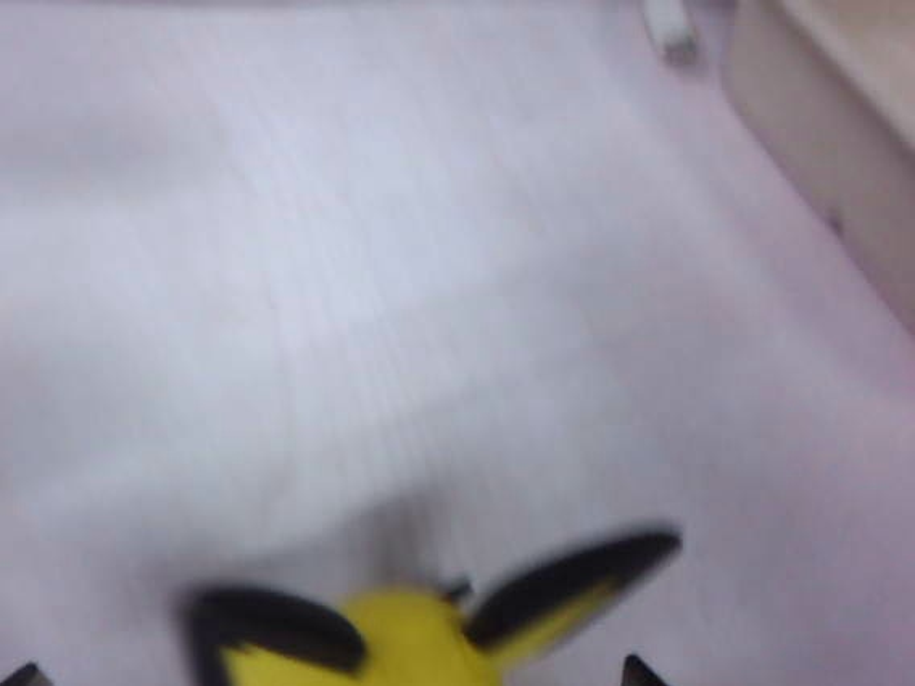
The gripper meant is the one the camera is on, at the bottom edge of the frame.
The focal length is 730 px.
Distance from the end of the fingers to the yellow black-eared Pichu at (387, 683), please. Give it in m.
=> 0.008
